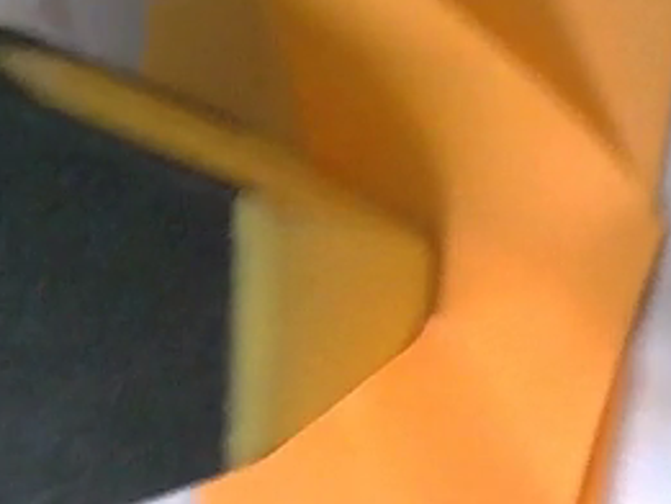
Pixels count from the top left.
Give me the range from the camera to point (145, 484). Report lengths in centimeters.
12.1 centimeters
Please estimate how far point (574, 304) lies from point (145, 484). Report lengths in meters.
0.059 meters
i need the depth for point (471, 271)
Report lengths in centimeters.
14.2 centimeters
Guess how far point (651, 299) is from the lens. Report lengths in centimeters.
12.4 centimeters
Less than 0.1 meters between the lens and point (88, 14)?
No
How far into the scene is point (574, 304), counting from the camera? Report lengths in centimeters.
13.2 centimeters
